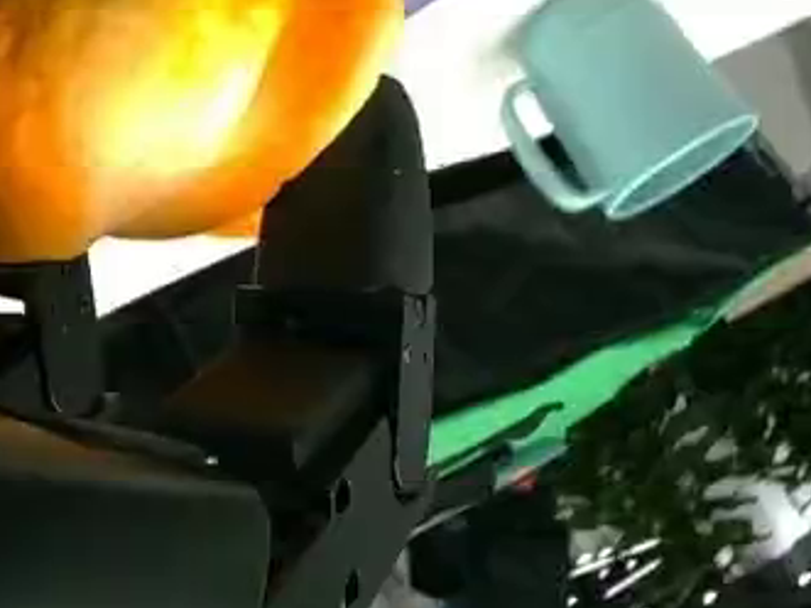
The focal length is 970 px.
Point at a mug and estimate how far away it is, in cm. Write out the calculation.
Position in the image: (643, 116)
Endpoints: (530, 15), (679, 191)
Apparent size = sqrt((679 - 530)^2 + (191 - 15)^2) = 231 px
True size ≈ 10.8 cm
Distance from the camera = focal length * true size / apparent size = 970 * 10.8 / 231 = 45.4 cm
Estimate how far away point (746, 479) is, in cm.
405.6
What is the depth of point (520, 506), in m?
3.531
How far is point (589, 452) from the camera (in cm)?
427.8
